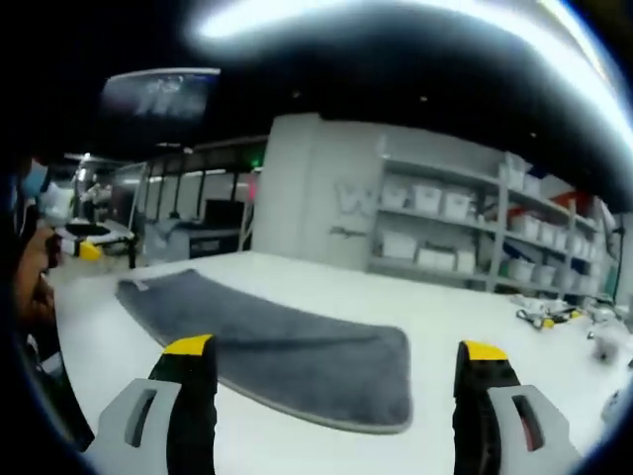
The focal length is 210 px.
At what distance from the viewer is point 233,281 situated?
649 millimetres

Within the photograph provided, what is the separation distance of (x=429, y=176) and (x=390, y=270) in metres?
1.312

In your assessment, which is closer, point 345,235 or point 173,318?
point 173,318

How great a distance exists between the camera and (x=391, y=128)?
2.580 m

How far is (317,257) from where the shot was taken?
9.468 ft

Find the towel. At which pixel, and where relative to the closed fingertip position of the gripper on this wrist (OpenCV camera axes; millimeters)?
[287,346], offset (-87, 123, 214)

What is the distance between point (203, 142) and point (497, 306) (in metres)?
5.413

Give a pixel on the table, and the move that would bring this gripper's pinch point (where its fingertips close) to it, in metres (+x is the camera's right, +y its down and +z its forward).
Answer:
(476, 318), offset (0.491, 0.187, 0.436)

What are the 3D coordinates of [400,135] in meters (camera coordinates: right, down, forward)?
(0.997, -1.591, 2.559)

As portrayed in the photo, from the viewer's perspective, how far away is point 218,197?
12.236 ft

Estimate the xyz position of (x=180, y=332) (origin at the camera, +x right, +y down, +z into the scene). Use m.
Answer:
(-0.272, 0.156, 0.289)

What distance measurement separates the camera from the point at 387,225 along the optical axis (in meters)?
2.667

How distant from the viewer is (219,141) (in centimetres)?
362.7

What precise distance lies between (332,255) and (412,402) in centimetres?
262.1

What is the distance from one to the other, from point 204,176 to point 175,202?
1124mm

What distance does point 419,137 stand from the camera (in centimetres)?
249.6

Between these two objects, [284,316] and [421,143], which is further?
[421,143]

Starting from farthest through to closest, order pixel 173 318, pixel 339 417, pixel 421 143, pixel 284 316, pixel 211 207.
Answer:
pixel 211 207 > pixel 421 143 > pixel 284 316 > pixel 173 318 > pixel 339 417

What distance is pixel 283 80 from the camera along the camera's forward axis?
2.037 meters
